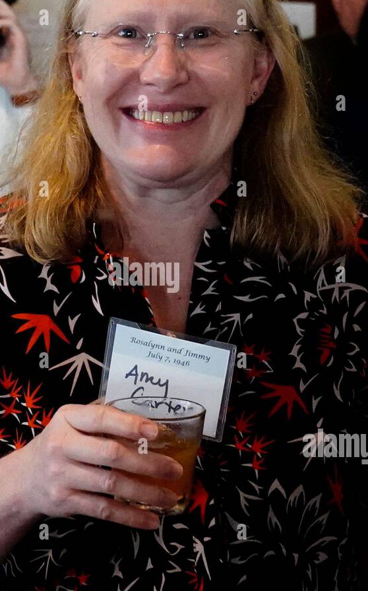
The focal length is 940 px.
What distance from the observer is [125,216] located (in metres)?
1.15

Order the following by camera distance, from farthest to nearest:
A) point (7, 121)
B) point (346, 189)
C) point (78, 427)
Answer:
point (7, 121)
point (346, 189)
point (78, 427)

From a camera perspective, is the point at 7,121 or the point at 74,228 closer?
the point at 74,228

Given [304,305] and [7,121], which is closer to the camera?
[304,305]

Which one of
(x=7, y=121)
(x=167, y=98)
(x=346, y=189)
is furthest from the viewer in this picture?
(x=7, y=121)

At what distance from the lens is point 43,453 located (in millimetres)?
879

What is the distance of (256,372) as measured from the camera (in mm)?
1126

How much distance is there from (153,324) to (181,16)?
346 millimetres

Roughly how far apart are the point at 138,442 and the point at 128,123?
0.39 metres

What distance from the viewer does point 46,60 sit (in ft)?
4.23

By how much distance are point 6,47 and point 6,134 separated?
149 mm

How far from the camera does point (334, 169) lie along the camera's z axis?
131cm

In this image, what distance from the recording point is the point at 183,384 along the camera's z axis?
41.5 inches

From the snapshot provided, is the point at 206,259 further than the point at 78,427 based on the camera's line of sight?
Yes

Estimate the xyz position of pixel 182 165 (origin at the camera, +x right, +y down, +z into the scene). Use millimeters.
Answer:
(-2, -147, 1060)

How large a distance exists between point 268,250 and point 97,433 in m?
0.41

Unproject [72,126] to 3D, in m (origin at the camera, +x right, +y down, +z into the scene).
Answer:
(-0.14, -0.21, 1.17)

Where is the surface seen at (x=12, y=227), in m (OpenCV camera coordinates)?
(-0.20, -0.08, 1.09)

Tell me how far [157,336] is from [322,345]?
0.23m

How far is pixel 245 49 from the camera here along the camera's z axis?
1.11m

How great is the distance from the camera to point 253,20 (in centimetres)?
112

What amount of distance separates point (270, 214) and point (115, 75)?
0.27 meters

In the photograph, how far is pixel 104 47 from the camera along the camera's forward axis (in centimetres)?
105
